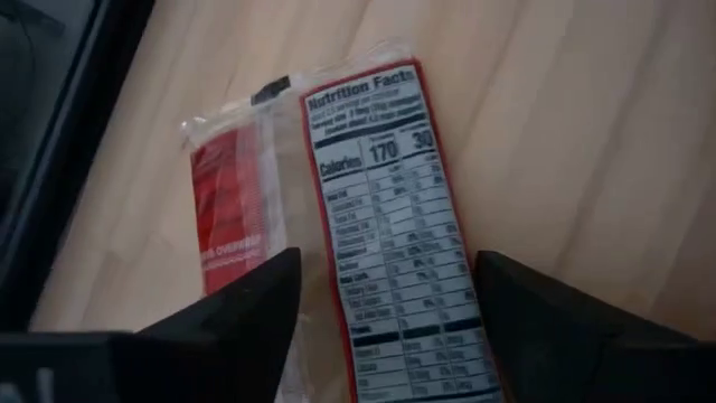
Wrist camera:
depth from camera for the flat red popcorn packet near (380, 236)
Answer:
11.2 cm
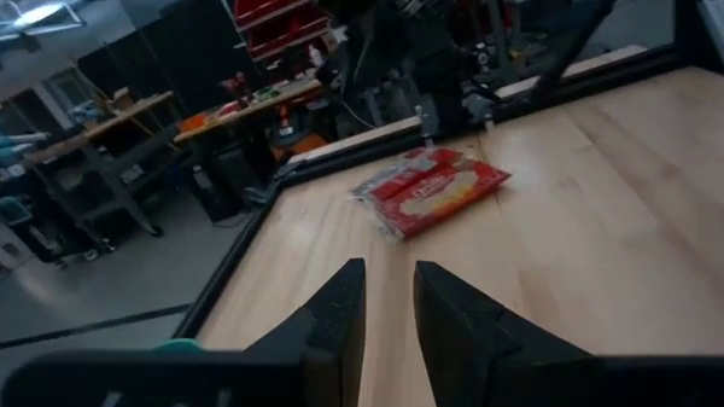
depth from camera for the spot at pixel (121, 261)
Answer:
323.0 cm
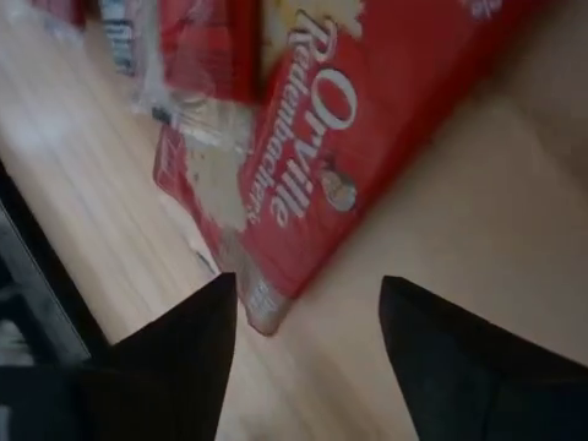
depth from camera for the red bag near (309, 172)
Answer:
12.7 cm
